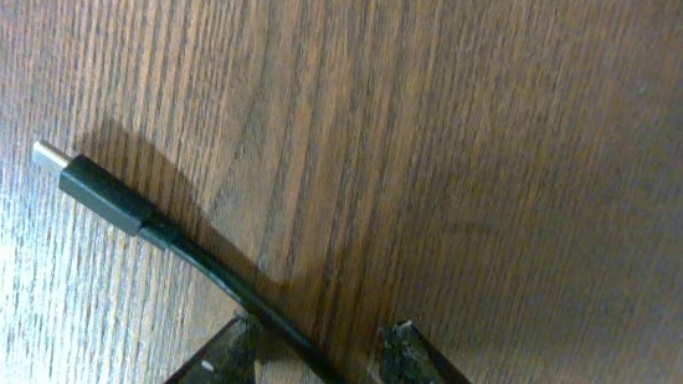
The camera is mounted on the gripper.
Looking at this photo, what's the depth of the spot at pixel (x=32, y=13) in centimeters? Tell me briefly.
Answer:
Looking through the camera, the spot at pixel (x=32, y=13) is about 7.9 centimetres away.
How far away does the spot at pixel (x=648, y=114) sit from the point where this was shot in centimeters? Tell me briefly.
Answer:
The distance from the camera to the spot at pixel (x=648, y=114) is 9.4 centimetres.
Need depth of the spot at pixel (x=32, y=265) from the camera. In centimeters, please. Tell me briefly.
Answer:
The distance from the camera to the spot at pixel (x=32, y=265) is 8.9 centimetres.
